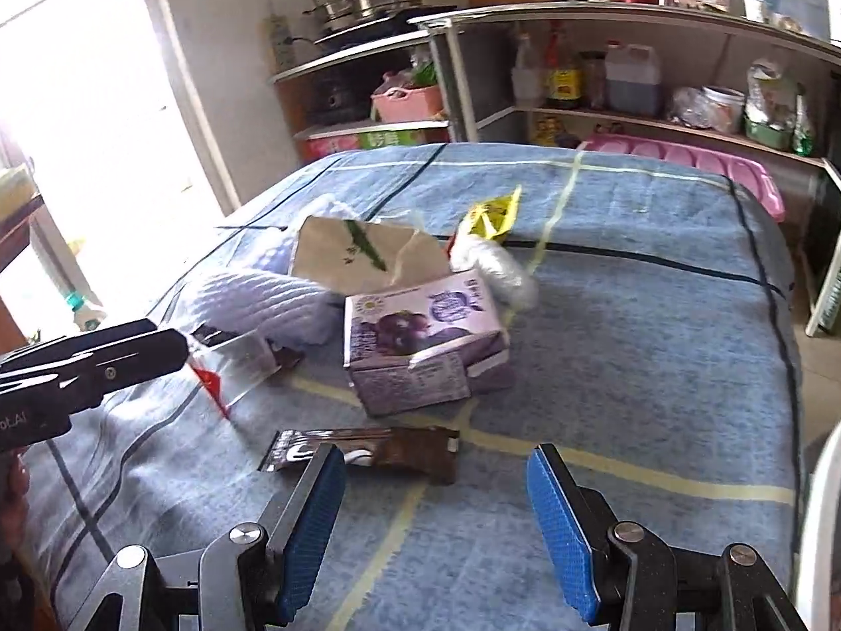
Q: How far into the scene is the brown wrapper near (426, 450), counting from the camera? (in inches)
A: 6.6 inches.
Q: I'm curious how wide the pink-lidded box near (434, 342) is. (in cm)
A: Close to 6.7 centimeters.
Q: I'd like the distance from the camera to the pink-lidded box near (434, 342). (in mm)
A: Approximately 175 millimeters.
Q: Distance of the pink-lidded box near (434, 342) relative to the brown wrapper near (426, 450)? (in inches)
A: Just about 1.8 inches.
